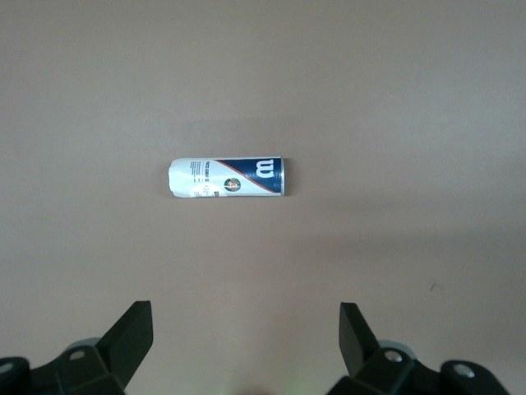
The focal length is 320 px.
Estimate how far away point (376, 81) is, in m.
0.622
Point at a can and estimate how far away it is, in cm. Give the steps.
Position in the image: (196, 177)
Opposite edges: (168, 177), (283, 176)
Size in the image = √((283 - 168)² + (177 - 176)²) = 115 px
True size ≈ 20.8 cm
Depth = focal length · true size / size in the image = 320 · 20.8 / 115 = 57.9 cm
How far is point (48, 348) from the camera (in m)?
0.696
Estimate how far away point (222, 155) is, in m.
0.643
